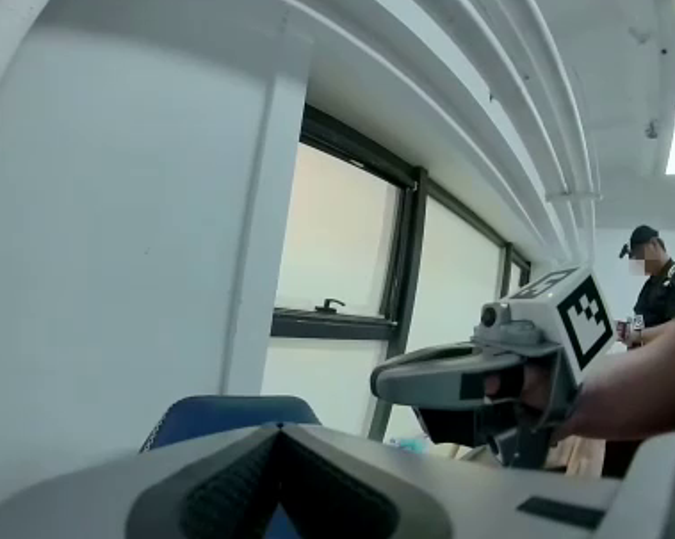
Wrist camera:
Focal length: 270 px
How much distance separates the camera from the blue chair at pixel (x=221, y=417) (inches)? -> 15.8in
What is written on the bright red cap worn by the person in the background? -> The person's cap is black or very dark, not bright red, and no writing can be made out on it.
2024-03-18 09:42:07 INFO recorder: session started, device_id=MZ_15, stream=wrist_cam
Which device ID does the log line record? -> The log line records the device ID MZ_15.
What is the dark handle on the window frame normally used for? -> It is normally used to open, close or latch the window.
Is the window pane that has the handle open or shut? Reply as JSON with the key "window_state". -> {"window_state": "shut"}
